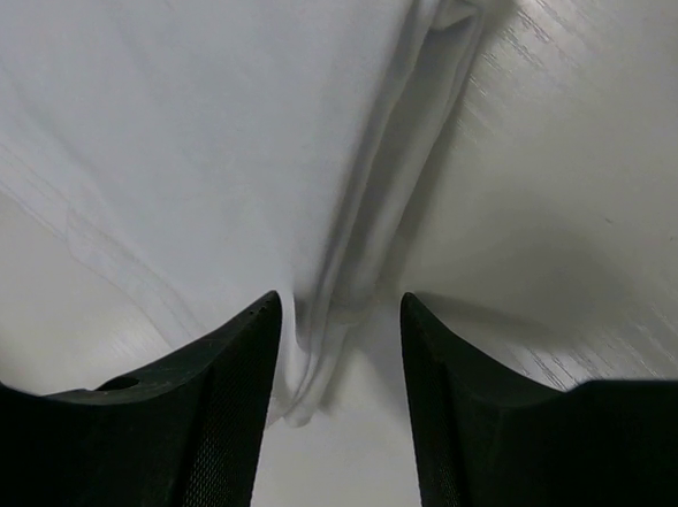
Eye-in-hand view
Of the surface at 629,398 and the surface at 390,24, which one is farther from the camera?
surface at 390,24
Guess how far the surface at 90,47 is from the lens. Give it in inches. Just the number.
6.5
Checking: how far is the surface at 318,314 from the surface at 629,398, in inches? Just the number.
4.5
